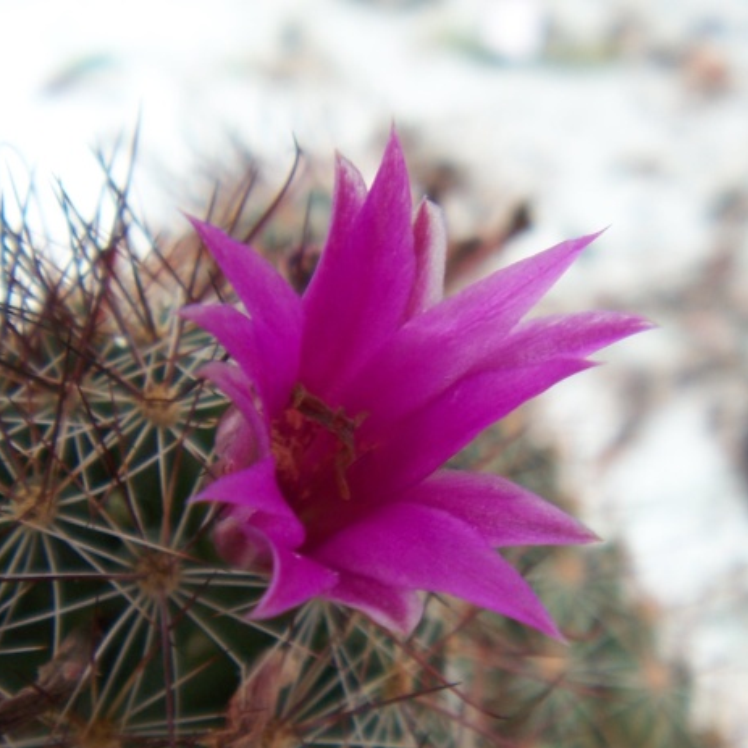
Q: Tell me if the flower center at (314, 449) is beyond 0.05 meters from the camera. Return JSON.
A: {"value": true}
